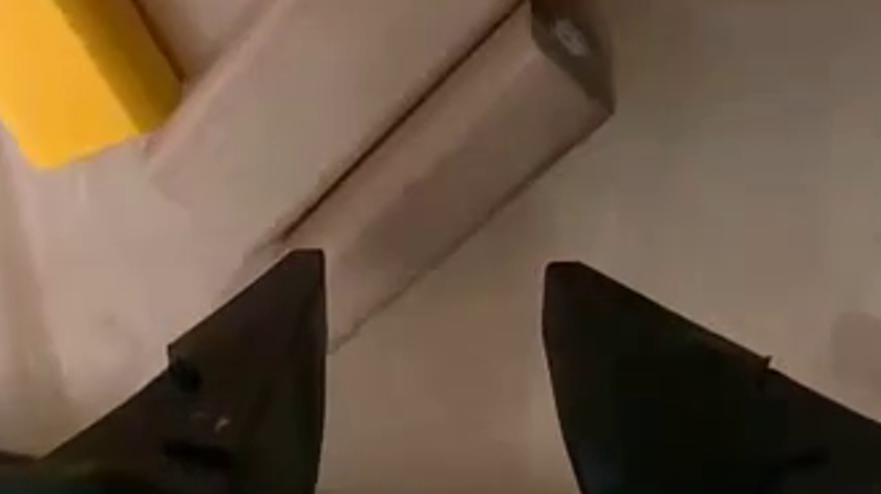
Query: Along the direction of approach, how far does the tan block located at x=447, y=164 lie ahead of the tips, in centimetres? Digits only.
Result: 1.6
